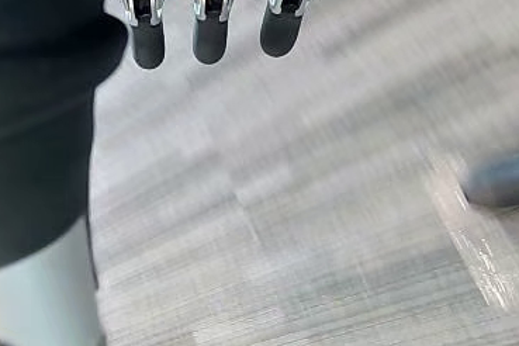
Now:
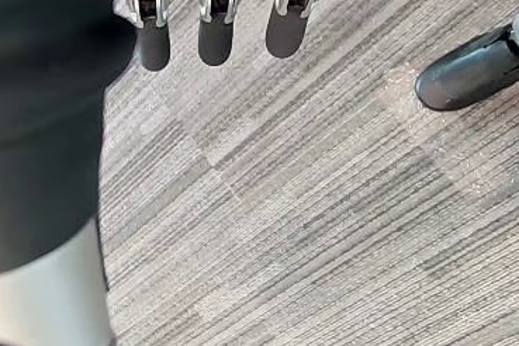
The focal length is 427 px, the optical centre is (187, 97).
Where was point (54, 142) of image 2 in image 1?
on the gripper
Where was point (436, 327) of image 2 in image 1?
out of view
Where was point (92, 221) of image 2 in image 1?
on the gripper
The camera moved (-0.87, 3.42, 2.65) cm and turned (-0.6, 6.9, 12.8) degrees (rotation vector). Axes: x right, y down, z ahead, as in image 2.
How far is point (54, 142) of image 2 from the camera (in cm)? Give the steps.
In image 1: it moves with the camera, so can't triangulate
Estimated depth ≈ 6.6 cm
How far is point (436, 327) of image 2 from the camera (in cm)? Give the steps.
In image 1: out of view, so can't triangulate
Estimated depth ≈ 55.5 cm
